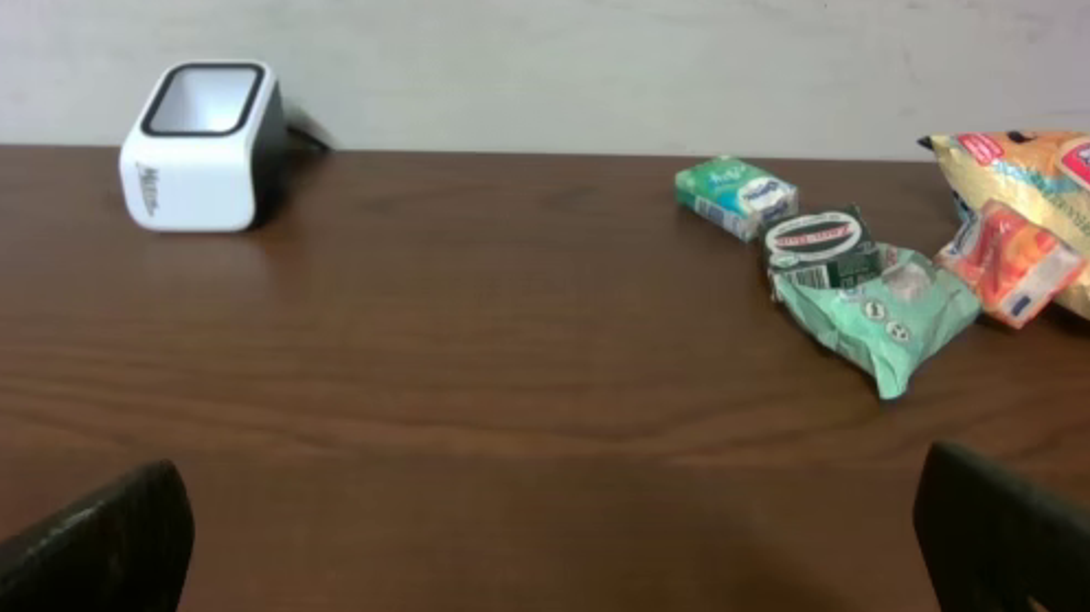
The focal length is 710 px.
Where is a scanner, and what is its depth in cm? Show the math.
Pixel: (202, 148)
Opposite edges: (123, 146), (284, 146)
Apparent size = 284 - 123 = 161 px
True size ≈ 10.6 cm
Distance from the camera = focal length × true size / apparent size = 710 × 10.6 / 161 = 46.7 cm
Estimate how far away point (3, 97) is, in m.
0.596
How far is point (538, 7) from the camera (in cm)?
55.7
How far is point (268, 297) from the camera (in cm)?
43.5
